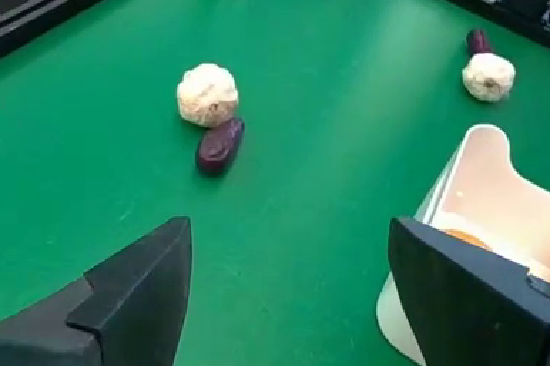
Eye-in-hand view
**Question:** Estimate the straight-line distance from the gripper tips to the whitish garlic-like bulb @ 488,74. I need it in cm. No need to be exact.
**Answer:** 40 centimeters

**Question:** Horizontally speaking, is the whitish garlic bulb @ 205,91 right of the tool tip?
**Answer:** no

**Question:** Estimate how much forward motion is left before the fingertips come level with the whitish garlic bulb @ 205,91. I need it in cm. No need to be exact.
**Answer:** 23 centimeters

